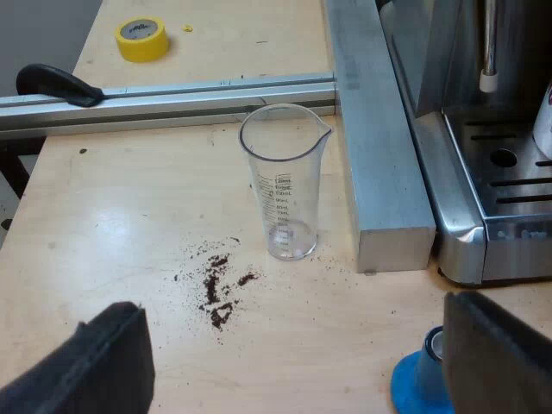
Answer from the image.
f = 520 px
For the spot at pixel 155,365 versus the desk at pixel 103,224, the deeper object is the desk at pixel 103,224.
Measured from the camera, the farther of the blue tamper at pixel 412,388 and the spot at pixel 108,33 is the spot at pixel 108,33.
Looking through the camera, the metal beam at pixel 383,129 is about 41.4 centimetres away.
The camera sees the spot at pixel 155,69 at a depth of 56.6 centimetres.
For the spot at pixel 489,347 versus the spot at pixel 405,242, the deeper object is the spot at pixel 405,242.
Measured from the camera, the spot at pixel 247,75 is 54.9 centimetres away.
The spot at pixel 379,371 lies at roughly 33.7 centimetres from the camera.
